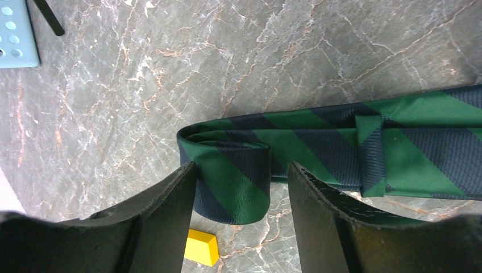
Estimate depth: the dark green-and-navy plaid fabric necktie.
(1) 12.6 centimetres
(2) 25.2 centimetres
(1) 12.6 centimetres
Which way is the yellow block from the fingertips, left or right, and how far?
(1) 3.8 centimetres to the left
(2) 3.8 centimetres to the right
(1) 3.8 centimetres to the left
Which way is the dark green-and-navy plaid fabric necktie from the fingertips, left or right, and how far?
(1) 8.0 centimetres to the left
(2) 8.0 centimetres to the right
(2) 8.0 centimetres to the right
